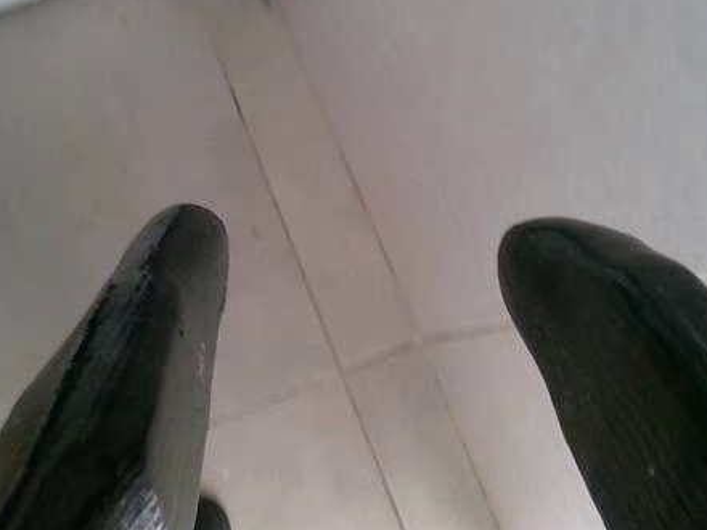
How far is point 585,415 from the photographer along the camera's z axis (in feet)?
0.268

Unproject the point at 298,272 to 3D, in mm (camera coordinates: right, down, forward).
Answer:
(-60, 7, 670)

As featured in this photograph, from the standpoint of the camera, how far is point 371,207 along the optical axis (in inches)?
26.90

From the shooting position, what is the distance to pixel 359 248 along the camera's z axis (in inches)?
26.94

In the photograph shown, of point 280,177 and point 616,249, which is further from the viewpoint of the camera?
point 280,177

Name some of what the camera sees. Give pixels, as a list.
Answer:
- pale wall (535, 45)

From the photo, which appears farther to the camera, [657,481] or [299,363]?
[299,363]

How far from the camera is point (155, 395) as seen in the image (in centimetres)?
6.0

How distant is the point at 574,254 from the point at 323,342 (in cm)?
59.0

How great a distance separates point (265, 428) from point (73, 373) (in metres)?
0.604

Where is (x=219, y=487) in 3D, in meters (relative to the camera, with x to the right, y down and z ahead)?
(-0.131, 0.214, 0.626)

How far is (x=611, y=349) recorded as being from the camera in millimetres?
75

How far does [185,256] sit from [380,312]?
0.603 m

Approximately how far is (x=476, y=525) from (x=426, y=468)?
7.5cm

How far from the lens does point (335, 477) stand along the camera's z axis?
64.8 cm

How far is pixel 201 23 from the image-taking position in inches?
27.12

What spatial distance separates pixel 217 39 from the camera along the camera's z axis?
69.1 cm
